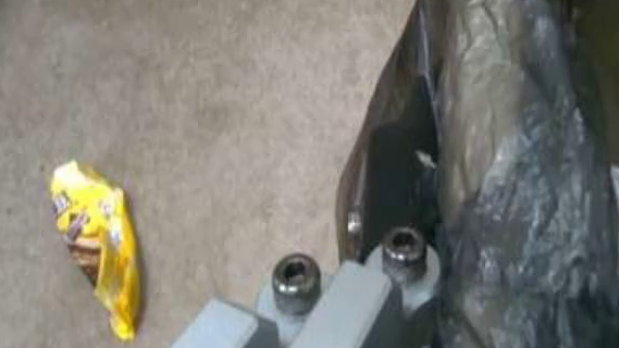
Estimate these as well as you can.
width across the yellow snack wrapper - 3.0 inches
